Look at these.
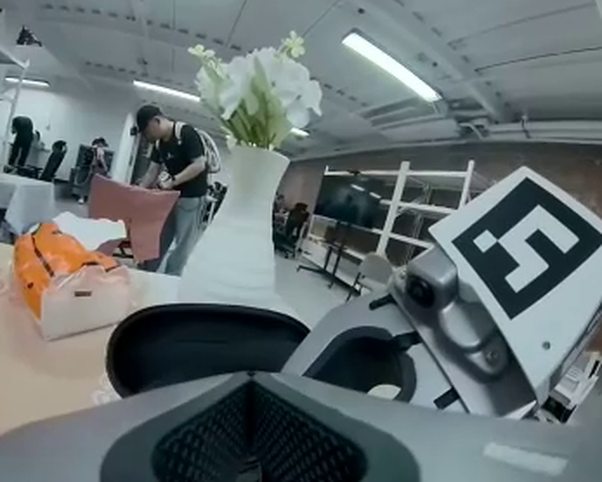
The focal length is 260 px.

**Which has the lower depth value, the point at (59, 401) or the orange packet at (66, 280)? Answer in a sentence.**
Of the point at (59, 401) and the orange packet at (66, 280), the camera is closer to the point at (59, 401).

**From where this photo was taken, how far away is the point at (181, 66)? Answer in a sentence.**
Judging by eye, the point at (181, 66) is 12.5ft from the camera.

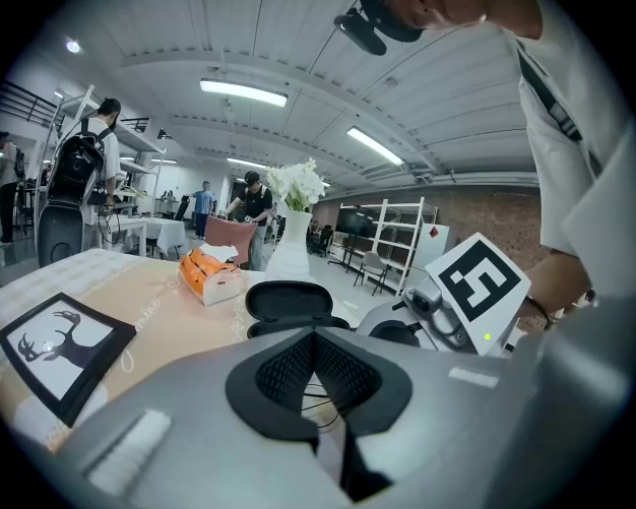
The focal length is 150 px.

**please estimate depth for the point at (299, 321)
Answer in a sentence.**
The point at (299, 321) lies at roughly 0.8ft from the camera.

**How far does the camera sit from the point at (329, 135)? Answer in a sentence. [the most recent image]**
Seen from the camera, the point at (329, 135) lies at a depth of 9.4ft.

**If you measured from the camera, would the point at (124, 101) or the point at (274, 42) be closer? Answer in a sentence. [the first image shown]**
Comparing the point at (124, 101) and the point at (274, 42), the smaller distance from the camera belongs to the point at (274, 42).

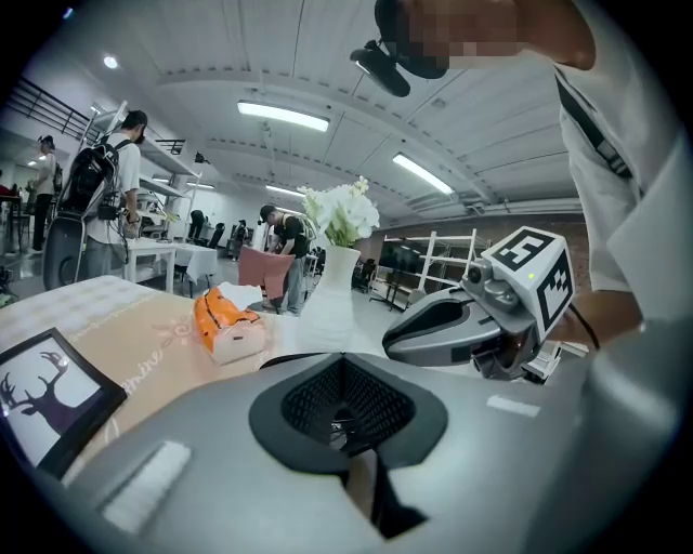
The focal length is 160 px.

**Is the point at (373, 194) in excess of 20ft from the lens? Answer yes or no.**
no

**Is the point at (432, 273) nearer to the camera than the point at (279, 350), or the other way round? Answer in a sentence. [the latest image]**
Looking at the point at (279, 350) and the point at (432, 273), the camera sits closer to the point at (279, 350).

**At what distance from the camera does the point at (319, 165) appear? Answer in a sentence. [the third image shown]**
Looking through the camera, the point at (319, 165) is about 11.1ft away.

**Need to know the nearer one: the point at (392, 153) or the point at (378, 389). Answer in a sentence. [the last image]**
Weighing the point at (392, 153) against the point at (378, 389) for camera distance, the nearer is the point at (378, 389).

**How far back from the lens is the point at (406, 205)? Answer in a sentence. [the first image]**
The distance from the camera to the point at (406, 205) is 11.8ft.

